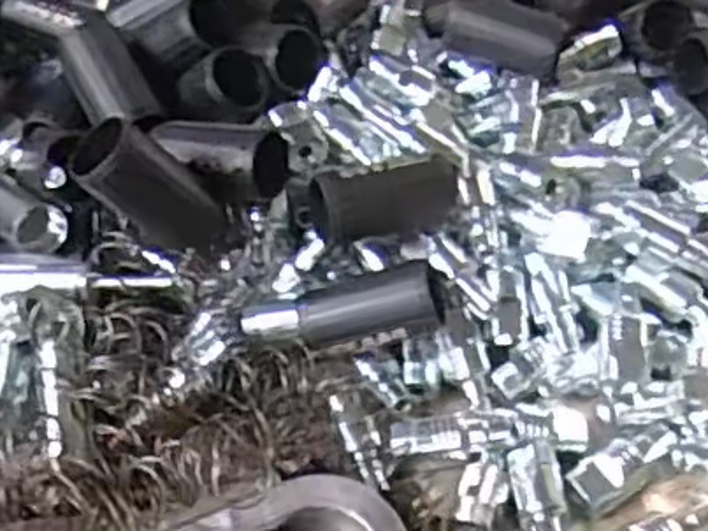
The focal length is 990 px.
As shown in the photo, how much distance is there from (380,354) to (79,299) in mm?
139

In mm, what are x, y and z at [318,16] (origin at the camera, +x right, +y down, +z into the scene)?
(-19, -133, 529)

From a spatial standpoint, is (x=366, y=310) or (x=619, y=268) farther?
(x=619, y=268)

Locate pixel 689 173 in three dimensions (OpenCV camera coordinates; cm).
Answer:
(17.1, -4.7, 50.9)

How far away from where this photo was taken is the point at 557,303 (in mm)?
465

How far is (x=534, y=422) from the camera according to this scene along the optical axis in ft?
1.448

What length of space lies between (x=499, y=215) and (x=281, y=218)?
10.4 cm

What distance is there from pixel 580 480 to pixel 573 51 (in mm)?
263

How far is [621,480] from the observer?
0.419 meters

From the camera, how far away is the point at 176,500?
1.306 feet

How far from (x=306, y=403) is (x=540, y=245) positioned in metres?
0.135

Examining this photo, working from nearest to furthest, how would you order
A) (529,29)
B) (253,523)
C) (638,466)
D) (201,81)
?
(253,523) → (638,466) → (201,81) → (529,29)

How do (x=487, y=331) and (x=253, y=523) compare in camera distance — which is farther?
(x=487, y=331)

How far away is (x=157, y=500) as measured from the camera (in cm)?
39.9

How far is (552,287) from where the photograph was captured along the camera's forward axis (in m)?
0.467

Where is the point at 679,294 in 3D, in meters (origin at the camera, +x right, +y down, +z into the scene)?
(0.153, 0.014, 0.469)

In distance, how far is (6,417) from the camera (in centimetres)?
41.4

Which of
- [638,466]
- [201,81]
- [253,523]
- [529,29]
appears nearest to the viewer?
[253,523]

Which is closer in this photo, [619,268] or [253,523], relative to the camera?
[253,523]

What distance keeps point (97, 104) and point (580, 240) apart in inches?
9.31

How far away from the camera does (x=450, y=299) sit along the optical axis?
456 mm

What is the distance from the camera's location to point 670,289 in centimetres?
47.1

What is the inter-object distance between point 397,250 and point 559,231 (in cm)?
7.6
